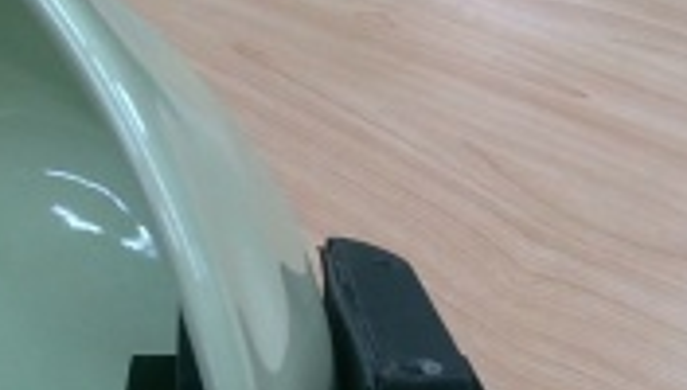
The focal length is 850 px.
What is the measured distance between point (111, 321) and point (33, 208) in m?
0.03

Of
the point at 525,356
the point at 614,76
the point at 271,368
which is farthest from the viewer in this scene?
the point at 614,76

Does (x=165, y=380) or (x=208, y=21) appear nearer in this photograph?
(x=165, y=380)

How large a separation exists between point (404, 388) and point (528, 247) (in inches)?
9.59

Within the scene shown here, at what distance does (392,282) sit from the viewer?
0.317ft

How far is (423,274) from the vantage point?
299 mm

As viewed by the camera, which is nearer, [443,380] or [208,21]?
[443,380]

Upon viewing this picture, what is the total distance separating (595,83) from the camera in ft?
1.26

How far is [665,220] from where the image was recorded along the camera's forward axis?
12.81 inches

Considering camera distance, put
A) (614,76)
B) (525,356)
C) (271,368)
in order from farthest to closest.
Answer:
(614,76)
(525,356)
(271,368)

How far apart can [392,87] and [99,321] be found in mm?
241

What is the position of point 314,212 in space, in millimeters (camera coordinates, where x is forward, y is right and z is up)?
(318, -12, -7)

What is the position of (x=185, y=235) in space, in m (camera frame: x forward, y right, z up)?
(0.069, -0.013, -0.003)

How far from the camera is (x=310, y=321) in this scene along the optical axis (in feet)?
0.30

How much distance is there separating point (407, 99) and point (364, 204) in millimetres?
67

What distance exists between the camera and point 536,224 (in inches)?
12.62

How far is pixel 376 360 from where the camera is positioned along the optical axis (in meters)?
0.08

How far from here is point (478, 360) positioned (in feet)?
0.90

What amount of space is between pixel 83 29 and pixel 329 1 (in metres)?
0.36

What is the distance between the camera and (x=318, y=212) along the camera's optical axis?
318mm

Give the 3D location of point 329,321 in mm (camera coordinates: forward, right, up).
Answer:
(96, -2, -14)

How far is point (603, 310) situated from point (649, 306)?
0.051 ft
